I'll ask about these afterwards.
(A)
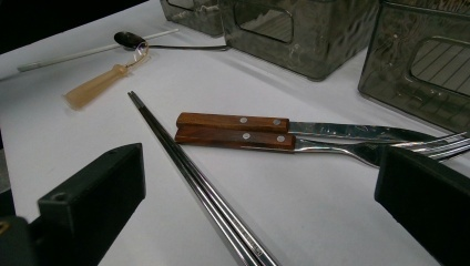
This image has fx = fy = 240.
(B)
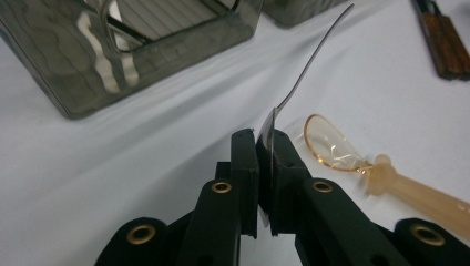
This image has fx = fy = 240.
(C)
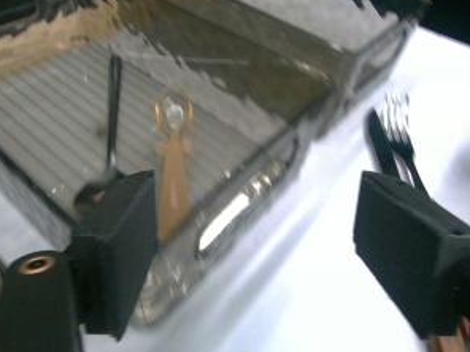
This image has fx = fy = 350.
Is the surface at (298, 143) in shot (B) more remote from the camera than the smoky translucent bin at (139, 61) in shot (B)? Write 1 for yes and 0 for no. 1
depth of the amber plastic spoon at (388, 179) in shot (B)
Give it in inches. 5.4 inches
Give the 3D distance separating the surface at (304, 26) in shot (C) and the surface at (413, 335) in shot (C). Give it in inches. 12.6 inches
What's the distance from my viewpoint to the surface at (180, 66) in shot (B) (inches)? 6.3 inches
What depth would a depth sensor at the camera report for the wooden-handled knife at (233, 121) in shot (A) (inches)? 7.9 inches
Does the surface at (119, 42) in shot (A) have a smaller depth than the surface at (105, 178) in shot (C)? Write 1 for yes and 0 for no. 0
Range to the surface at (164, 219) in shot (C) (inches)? 8.2 inches
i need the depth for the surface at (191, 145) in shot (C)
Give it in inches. 10.0 inches
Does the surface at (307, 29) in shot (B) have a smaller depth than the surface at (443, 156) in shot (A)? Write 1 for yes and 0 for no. 0
